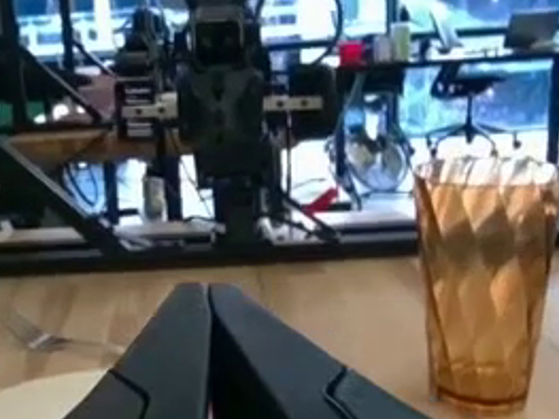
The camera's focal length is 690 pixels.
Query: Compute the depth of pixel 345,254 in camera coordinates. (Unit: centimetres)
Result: 77.6
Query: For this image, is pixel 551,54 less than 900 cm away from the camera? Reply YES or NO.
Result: YES
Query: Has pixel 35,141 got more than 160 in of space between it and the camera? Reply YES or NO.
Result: NO
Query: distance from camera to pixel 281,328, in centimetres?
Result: 9.1
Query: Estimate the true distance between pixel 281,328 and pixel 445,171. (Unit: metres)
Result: 0.416
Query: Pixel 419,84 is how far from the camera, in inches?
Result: 166.7
